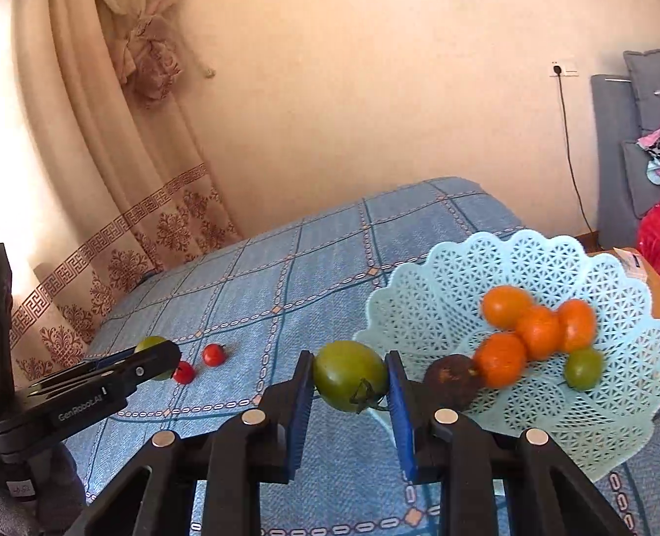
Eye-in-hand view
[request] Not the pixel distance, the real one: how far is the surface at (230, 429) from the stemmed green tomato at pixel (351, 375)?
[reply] About 4.9 centimeters.
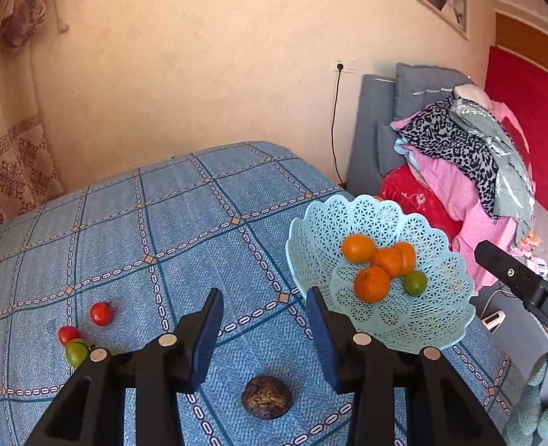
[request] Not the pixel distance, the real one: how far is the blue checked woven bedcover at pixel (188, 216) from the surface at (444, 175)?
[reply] About 122.5 centimeters.
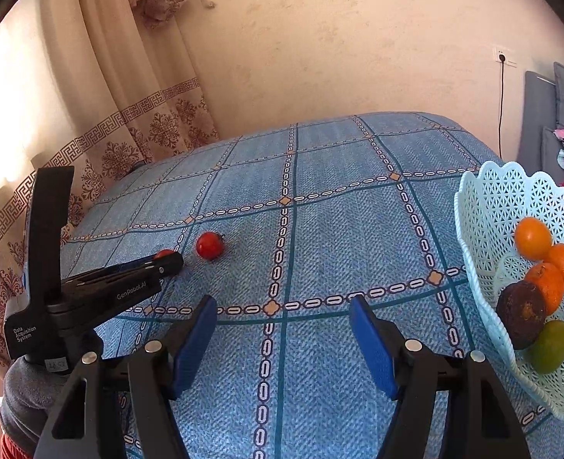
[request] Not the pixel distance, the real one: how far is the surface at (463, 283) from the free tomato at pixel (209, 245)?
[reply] About 21.9 centimeters.
